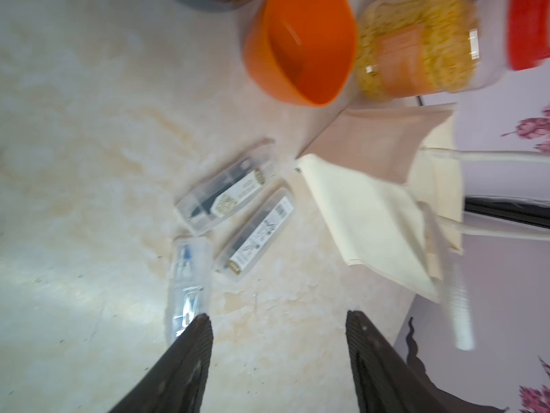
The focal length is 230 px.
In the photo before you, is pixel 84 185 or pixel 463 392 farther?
pixel 463 392

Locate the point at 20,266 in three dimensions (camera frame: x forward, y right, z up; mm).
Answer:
(193, -209, -46)

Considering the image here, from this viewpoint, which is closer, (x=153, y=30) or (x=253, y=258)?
(x=153, y=30)

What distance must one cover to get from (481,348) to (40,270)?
0.859 metres

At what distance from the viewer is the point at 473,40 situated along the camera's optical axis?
23.8cm

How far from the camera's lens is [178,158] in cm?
24.1

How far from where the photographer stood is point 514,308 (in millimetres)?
575

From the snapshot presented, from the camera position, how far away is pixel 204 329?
9.0 cm

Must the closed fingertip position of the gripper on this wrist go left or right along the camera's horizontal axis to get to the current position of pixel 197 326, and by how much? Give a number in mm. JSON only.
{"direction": "left", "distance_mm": 29}

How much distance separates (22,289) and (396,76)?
0.454 metres

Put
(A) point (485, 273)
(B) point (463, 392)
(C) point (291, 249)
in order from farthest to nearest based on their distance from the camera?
(A) point (485, 273), (B) point (463, 392), (C) point (291, 249)

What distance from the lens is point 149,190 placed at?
23.2 cm

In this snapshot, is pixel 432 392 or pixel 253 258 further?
pixel 432 392

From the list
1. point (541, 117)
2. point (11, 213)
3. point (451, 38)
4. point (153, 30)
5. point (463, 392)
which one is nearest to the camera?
point (11, 213)

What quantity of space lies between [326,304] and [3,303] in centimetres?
41.0

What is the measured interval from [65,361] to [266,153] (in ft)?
0.926

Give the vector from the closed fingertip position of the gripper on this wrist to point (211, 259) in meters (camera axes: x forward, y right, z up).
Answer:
(0.185, -0.078, -0.012)

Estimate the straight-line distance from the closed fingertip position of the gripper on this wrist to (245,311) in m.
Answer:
0.257

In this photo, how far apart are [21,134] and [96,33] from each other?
0.094 m

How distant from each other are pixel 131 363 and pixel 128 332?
36mm

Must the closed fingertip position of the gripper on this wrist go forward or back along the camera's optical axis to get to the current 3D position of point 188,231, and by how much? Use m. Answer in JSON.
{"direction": "forward", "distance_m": 0.167}

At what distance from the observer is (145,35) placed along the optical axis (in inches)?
8.03

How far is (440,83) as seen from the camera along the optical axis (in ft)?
0.928

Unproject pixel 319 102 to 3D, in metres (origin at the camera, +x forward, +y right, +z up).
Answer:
(0.242, 0.047, 0.103)

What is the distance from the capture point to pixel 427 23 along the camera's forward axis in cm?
25.4

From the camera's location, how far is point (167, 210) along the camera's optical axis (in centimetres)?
24.7

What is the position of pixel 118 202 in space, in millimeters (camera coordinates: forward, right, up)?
(220, -149, 4)
